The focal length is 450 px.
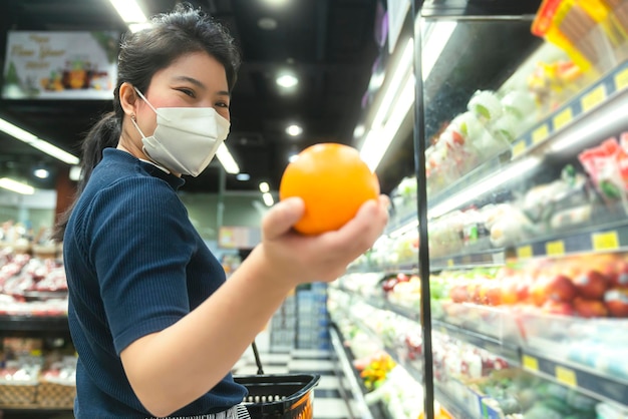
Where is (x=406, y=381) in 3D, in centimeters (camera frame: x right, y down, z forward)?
(57, 106, 277)

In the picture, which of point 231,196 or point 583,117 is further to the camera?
point 231,196

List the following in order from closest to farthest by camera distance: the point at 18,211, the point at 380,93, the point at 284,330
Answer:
1. the point at 380,93
2. the point at 284,330
3. the point at 18,211

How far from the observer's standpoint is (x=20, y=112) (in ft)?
23.4

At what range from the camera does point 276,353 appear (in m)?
8.52

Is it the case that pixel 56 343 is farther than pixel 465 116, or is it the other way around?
pixel 56 343

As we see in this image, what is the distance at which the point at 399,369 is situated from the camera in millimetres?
3066

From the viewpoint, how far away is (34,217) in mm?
13156

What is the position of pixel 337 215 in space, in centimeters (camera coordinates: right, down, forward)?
(3, 1, 52)

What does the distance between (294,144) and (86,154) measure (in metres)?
9.45

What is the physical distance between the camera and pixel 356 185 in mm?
553

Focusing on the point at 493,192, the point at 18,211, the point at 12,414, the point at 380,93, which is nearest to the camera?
the point at 493,192

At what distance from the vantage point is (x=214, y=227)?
13.2 meters

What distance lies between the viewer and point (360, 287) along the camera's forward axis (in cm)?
476

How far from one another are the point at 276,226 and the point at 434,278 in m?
2.00

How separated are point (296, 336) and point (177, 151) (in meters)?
8.50

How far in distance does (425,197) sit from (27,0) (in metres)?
5.42

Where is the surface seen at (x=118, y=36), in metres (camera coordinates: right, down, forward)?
(-1.97, -1.74, 4.50)

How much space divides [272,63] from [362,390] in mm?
4751

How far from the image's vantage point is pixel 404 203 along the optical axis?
9.88 feet

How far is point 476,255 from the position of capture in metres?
1.62

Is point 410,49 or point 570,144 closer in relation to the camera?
point 570,144

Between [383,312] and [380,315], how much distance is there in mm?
39
